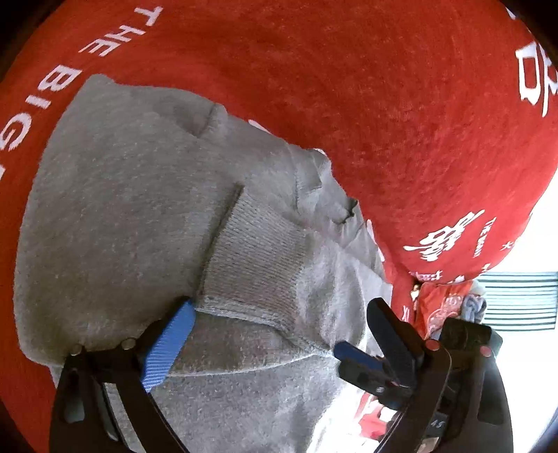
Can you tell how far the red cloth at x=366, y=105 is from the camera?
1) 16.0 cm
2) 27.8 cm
1

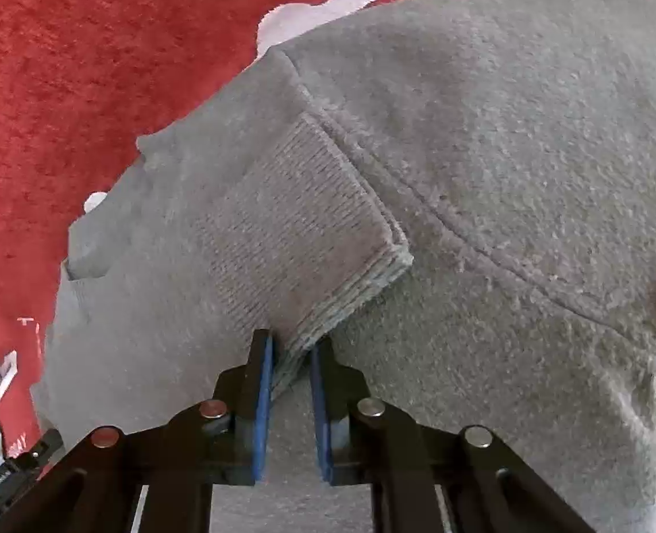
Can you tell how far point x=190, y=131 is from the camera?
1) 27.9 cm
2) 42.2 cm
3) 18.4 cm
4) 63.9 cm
3

